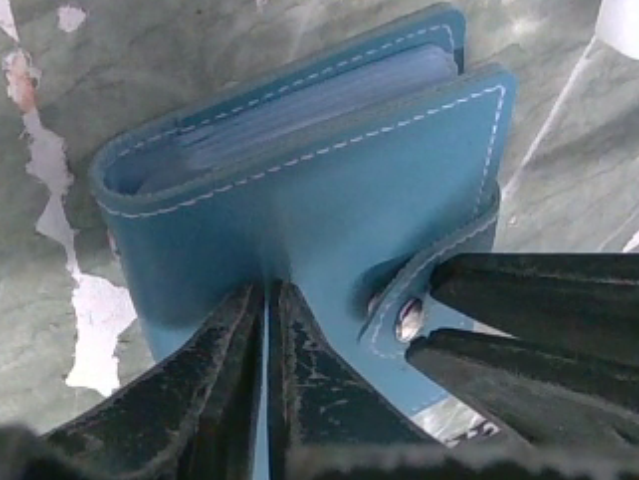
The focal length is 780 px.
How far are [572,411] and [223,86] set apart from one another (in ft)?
0.280

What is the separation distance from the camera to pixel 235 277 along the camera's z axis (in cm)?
14.1

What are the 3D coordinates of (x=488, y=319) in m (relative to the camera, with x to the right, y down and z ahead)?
(0.036, 0.017, 0.167)

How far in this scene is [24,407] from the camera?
161mm

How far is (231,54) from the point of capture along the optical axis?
129 mm

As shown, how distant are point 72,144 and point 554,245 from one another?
0.152 m

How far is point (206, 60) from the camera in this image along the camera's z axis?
0.127 metres

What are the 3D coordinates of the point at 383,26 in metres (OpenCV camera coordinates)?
(0.012, -0.039, 0.141)

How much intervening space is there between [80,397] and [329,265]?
0.207ft

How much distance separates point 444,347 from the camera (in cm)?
15.2

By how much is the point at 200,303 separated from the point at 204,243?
0.62 inches

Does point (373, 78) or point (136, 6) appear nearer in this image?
point (136, 6)

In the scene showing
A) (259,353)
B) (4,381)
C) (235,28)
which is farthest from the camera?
(4,381)

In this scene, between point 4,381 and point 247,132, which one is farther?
point 4,381

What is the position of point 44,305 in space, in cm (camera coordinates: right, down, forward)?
(-5.2, 1.2, 14.5)

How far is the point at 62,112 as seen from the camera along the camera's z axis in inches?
4.74

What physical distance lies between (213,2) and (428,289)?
78 mm

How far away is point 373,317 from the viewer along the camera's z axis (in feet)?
0.543

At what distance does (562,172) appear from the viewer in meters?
0.206

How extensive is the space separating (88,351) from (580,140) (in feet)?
0.428

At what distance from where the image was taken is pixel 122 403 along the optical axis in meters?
0.087

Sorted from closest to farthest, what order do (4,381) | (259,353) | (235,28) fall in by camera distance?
(259,353) → (235,28) → (4,381)
